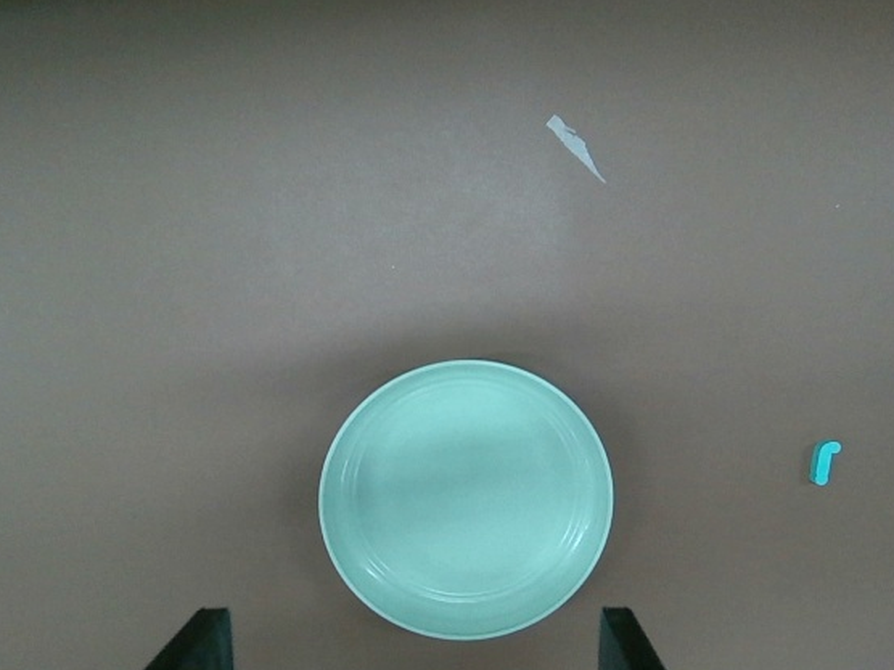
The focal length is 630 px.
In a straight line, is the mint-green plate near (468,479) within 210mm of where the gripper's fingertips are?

no

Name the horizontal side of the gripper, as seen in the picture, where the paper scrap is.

right

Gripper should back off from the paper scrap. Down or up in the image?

down

